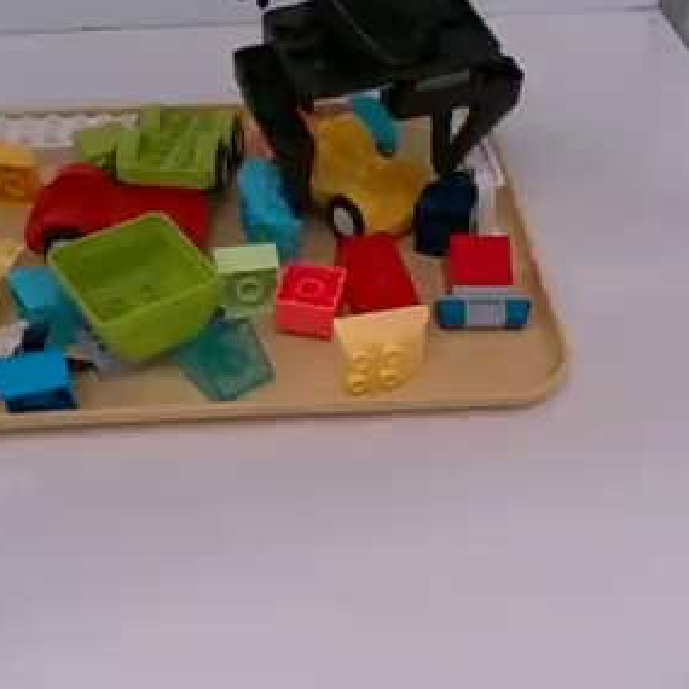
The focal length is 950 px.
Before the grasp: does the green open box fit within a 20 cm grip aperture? yes
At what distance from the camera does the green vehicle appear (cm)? roughly 53.6 cm
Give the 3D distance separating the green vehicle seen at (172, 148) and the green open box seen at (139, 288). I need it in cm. roughly 11.1 cm
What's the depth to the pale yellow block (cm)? roughly 45.2 cm
